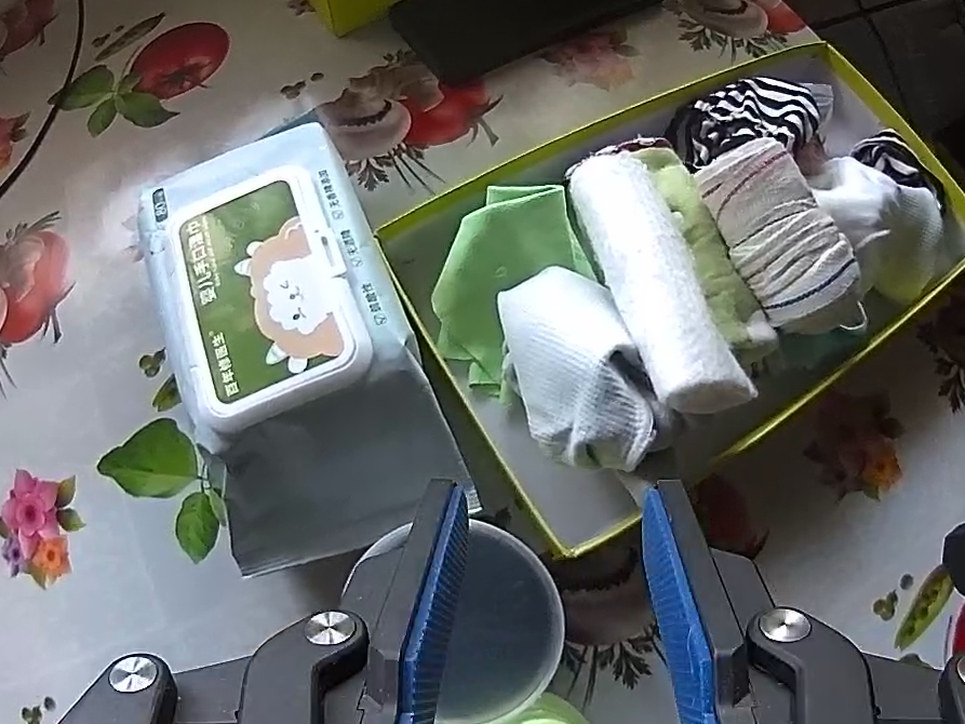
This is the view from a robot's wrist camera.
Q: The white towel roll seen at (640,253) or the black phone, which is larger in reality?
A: the black phone
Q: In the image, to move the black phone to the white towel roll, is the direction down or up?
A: down
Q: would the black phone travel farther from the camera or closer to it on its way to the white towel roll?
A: closer
